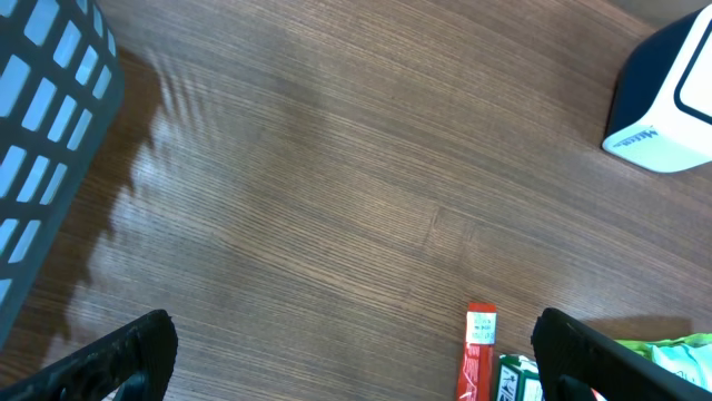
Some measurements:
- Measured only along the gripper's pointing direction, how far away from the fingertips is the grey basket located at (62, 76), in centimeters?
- The approach-axis offset between the TCP and the grey basket located at (62, 76) is 13.1 cm.
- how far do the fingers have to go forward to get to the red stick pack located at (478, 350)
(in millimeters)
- Counting only the direction the gripper points, the red stick pack located at (478, 350) is ahead of the jaw tips by 149 mm.
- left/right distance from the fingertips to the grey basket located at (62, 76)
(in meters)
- In the left-right direction, the grey basket located at (62, 76) is displaced from the claw by 0.158 m left.
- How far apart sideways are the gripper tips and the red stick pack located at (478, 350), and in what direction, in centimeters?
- The left-right offset of the red stick pack located at (478, 350) with respect to the end effector is 10.5 cm right.
